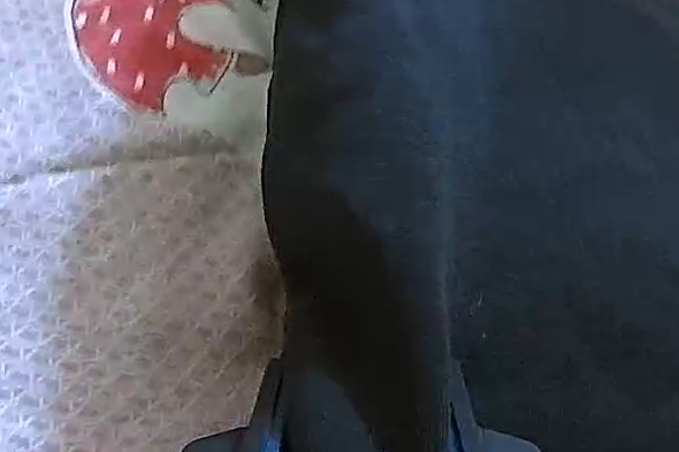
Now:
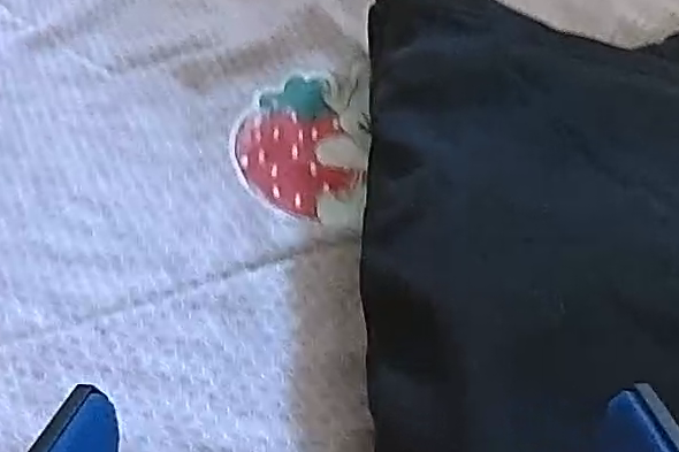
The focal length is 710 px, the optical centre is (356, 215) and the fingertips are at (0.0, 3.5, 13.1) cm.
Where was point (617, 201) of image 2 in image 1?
[590, 152]
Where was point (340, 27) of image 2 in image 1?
out of view
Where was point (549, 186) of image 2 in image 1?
[502, 109]
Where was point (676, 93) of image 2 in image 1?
[667, 23]
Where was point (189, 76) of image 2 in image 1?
out of view
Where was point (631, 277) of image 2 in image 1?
[597, 260]
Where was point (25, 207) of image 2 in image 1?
out of view
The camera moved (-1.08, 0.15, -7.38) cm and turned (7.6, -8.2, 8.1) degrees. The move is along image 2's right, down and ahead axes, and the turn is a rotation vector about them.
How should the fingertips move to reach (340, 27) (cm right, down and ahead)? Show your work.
Same point in image 1: out of view, so can't triangulate
Estimated depth ≈ 30.6 cm
Right of the camera ≈ -0.7 cm
Down from the camera ≈ -8.3 cm
From the fingertips = (right, down, depth) − fingertips = (-0.7, -8.3, 30.6) − (0.0, 3.5, 13.1) = (-0.7, -11.8, 17.5) cm
Between the fingers? no
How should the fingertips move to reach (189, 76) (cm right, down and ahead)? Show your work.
Same point in image 1: out of view, so can't triangulate
Estimated depth ≈ 28.4 cm
Right of the camera ≈ -6.9 cm
Down from the camera ≈ -5.7 cm
From the fingertips = (right, down, depth) − fingertips = (-6.9, -5.7, 28.4) − (0.0, 3.5, 13.1) = (-6.9, -9.2, 15.3) cm
Between the fingers? no
